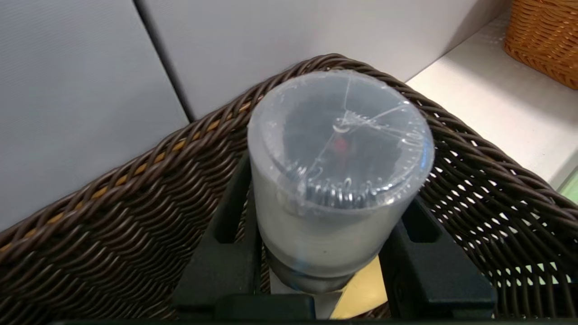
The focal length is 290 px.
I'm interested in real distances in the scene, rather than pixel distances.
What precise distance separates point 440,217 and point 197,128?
156 millimetres

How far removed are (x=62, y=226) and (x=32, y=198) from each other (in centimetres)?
2.3

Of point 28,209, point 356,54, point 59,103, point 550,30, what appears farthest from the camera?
point 550,30

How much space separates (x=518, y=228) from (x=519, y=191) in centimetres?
2.2

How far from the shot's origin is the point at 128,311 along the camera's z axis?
184mm

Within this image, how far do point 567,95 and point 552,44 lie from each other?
0.058 meters

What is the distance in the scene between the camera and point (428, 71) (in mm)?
335

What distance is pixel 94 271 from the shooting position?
151 mm

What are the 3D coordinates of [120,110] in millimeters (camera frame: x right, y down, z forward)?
(-80, -25, 137)

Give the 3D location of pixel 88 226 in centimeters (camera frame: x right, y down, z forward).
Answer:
(-9.6, 3.0, 13.8)

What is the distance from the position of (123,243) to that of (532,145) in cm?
34.8

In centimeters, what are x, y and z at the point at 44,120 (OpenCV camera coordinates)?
(-10.1, -1.8, 11.9)

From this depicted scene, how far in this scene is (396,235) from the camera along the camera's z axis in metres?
0.091

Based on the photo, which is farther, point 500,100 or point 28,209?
point 500,100

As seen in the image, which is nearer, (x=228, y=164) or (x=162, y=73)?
(x=162, y=73)

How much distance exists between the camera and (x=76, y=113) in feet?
0.411

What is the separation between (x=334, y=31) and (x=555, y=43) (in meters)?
0.255

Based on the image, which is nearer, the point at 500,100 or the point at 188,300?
the point at 188,300

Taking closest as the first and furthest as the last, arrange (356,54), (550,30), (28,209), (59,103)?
(59,103) → (28,209) → (356,54) → (550,30)

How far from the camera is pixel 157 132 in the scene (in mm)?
158

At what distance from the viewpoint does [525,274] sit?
0.149m

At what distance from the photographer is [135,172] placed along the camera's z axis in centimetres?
14.4

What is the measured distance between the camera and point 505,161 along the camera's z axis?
0.480 ft
